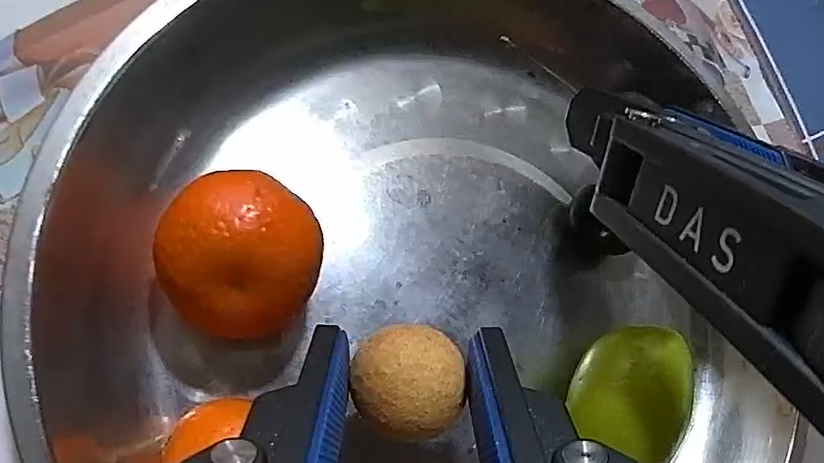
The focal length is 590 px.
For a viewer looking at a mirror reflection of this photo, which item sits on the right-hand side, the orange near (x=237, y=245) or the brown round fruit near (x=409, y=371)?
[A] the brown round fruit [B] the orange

B

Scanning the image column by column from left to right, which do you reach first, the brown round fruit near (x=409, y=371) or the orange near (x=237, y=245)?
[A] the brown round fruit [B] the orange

B

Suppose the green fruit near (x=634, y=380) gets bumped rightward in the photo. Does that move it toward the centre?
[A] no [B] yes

A

